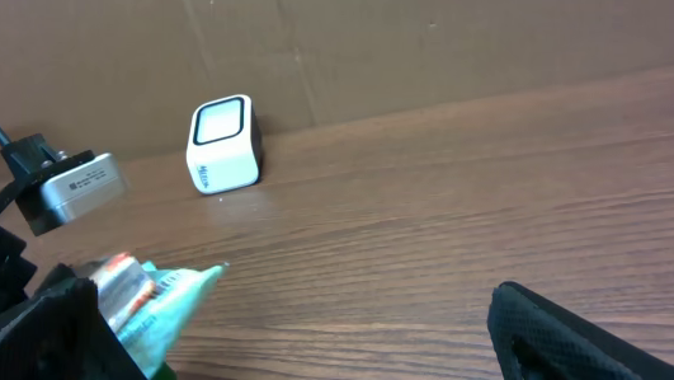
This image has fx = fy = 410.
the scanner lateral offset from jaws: 9.1 cm to the left.
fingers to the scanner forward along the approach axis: 40.9 cm.
